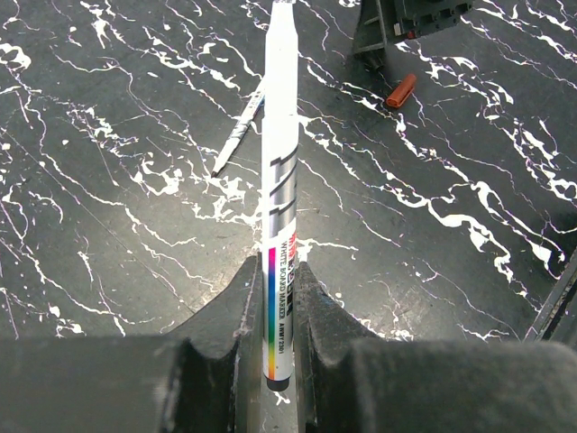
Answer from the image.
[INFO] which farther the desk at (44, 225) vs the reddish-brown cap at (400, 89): reddish-brown cap
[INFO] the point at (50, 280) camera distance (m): 0.301
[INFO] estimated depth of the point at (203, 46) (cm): 39.0
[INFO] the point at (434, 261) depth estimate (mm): 342
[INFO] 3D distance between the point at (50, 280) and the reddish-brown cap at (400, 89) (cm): 35.6
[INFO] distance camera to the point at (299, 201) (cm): 34.7
